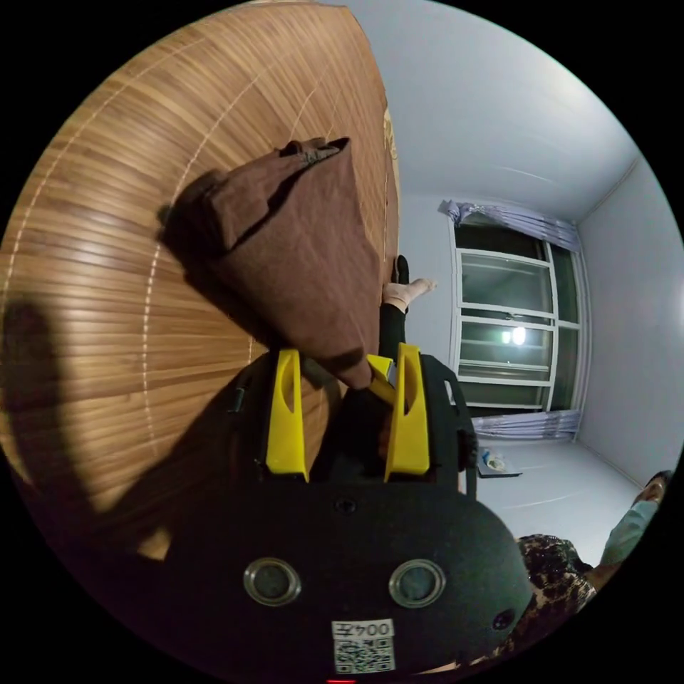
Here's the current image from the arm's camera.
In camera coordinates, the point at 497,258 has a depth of 84.2 in.
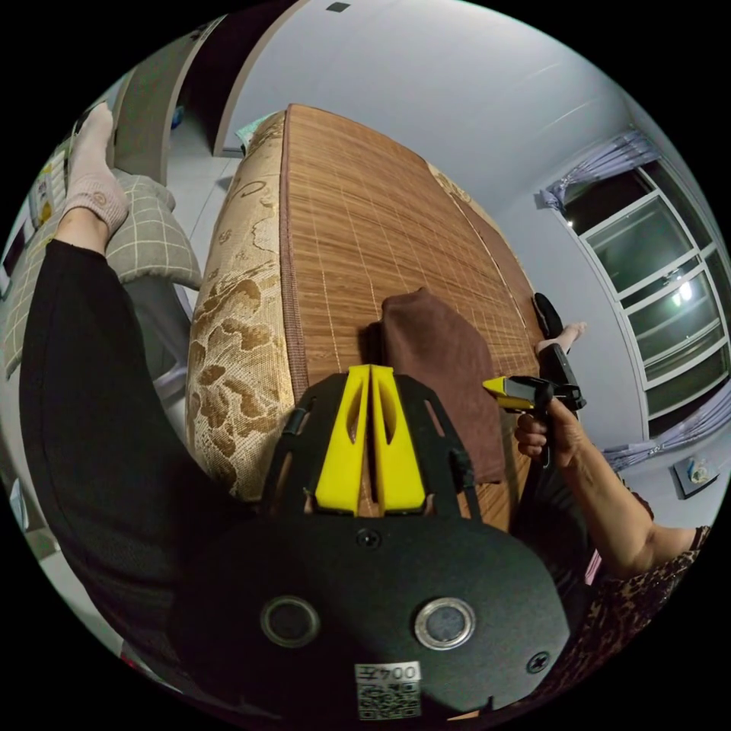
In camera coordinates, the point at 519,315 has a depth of 27.4 in.
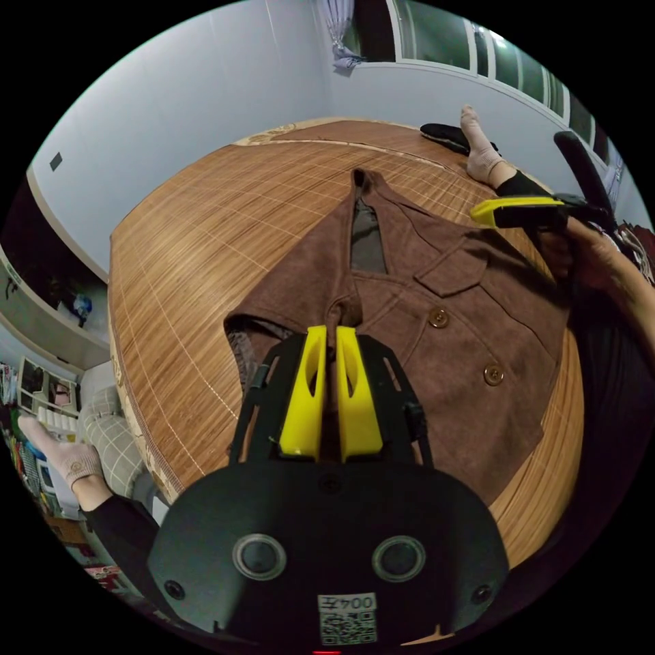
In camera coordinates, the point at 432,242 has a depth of 9.3 in.
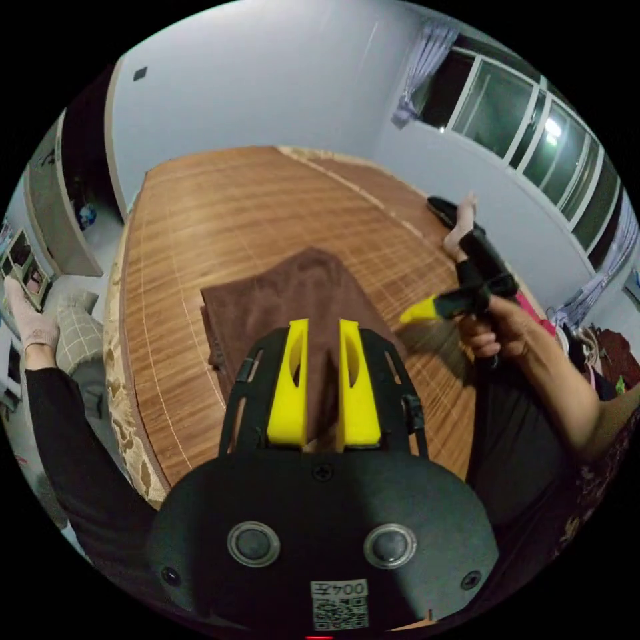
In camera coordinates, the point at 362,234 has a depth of 18.7 in.
